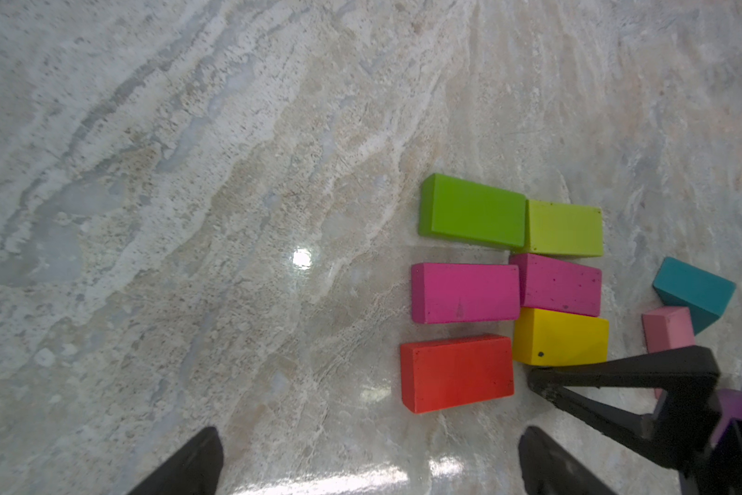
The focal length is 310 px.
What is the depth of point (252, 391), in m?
0.14
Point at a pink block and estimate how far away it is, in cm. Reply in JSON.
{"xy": [455, 292], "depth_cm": 16.2}
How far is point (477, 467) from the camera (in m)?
0.18
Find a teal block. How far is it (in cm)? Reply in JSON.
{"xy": [687, 286], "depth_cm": 22.8}
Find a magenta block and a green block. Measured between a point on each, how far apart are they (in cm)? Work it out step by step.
Magenta block: at (557, 284), depth ≈ 18.4 cm
Green block: at (473, 213), depth ≈ 16.8 cm
Offset in the image plane ≈ 6.6 cm
Depth offset = 18.4 − 16.8 = 1.6 cm
Distance = √(offset in the image plane² + depth offset²) = √(6.6² + 1.6²) = 6.8 cm
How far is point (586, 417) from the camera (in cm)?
17.7
